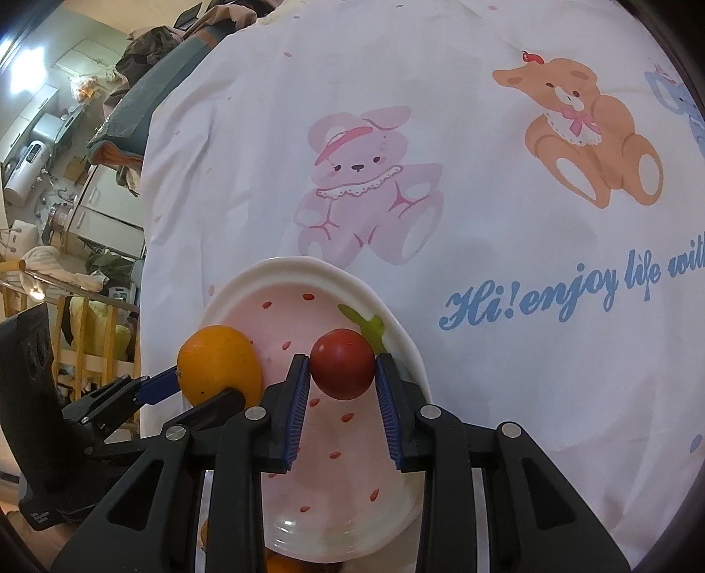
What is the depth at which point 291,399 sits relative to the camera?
83 mm

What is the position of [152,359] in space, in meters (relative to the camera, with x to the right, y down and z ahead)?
(-0.201, 0.070, 0.232)

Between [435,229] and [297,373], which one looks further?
[435,229]

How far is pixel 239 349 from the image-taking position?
15.6 centimetres

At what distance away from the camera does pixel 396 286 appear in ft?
0.462

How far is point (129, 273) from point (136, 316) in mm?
366

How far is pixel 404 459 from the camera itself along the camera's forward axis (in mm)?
61

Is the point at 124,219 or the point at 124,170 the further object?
the point at 124,219

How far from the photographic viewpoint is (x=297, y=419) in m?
0.081

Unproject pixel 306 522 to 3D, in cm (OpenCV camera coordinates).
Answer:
(-2.3, 14.9, 12.9)

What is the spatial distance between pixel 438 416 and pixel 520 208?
0.346 ft

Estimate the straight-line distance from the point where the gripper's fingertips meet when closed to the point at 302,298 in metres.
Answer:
0.057

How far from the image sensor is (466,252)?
122 millimetres

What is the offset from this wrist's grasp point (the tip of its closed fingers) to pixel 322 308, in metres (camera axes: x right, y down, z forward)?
(-0.012, -0.028, 0.030)

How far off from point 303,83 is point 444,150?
206mm

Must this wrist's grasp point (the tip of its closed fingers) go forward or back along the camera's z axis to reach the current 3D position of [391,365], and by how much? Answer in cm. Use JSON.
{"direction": "back", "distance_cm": 2.1}

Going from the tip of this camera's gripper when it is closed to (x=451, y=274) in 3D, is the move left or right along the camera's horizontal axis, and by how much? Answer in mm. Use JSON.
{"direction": "right", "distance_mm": 52}

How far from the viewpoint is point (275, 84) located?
25.8 centimetres

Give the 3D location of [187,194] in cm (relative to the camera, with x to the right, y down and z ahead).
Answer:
(-20.3, -13.0, 29.8)

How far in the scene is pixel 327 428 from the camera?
14.9 centimetres

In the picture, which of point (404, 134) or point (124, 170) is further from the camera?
point (124, 170)

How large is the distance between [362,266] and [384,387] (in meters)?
0.079

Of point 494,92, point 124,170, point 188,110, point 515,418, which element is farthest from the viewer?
point 124,170

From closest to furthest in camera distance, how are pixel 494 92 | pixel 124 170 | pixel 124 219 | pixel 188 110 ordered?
pixel 494 92 < pixel 188 110 < pixel 124 170 < pixel 124 219

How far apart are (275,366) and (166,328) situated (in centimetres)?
15.3

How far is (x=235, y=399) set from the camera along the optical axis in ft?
0.470

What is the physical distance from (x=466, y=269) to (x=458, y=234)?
0.74 inches
